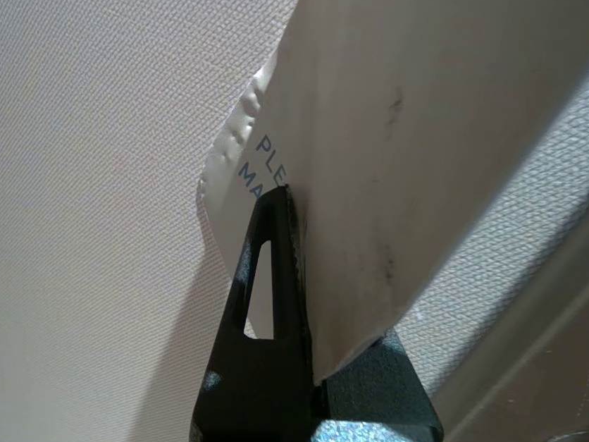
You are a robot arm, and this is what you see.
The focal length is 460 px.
What distance is pixel (46, 181) from the camera at? Give it in mm.
166 millimeters, roughly.
How far into the scene is pixel (249, 158), counting from the camera? Give it in mm.
It's 131 millimeters away.
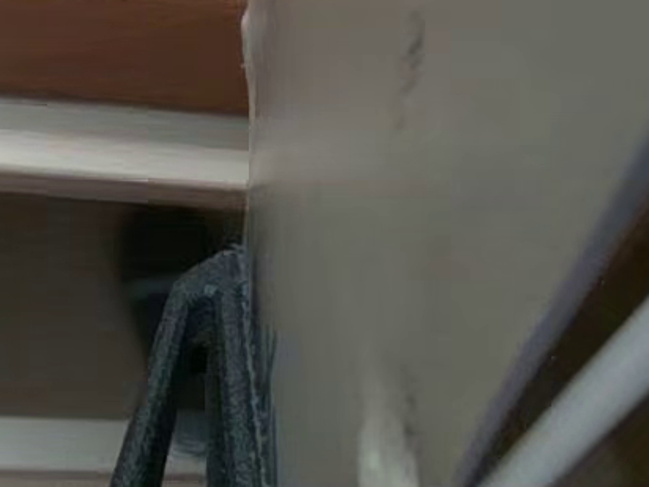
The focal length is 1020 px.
What distance is pixel (183, 2) from the camera at? Give it in mm.
553 millimeters, roughly.
How far into the scene is pixel (525, 459), counting from the camera? Give it in mm.
It's 779 millimeters away.
